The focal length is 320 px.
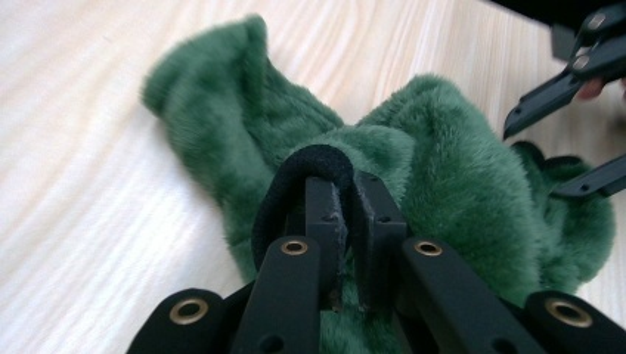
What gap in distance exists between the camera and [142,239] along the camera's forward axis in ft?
0.484

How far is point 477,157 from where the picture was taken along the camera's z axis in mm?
96

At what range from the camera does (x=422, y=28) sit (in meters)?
0.258

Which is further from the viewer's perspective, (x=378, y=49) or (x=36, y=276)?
(x=378, y=49)

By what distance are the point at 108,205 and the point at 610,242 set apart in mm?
252

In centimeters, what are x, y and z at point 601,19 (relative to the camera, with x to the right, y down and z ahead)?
(14.8, -8.1, 16.4)

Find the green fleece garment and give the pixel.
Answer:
(445, 164)

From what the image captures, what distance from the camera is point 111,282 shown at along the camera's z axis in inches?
5.41

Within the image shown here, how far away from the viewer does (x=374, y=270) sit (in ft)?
0.255

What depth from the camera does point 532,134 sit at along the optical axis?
227 mm

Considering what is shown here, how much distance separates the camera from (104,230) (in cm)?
14.6

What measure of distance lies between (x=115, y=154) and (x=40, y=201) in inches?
1.48

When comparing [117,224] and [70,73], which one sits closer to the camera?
[117,224]

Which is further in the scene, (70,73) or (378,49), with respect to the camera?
(378,49)

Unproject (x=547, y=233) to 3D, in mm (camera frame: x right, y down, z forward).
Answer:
(125, 30, 169)

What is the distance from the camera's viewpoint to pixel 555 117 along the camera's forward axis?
9.43 inches

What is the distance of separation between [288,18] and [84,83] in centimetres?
13.8
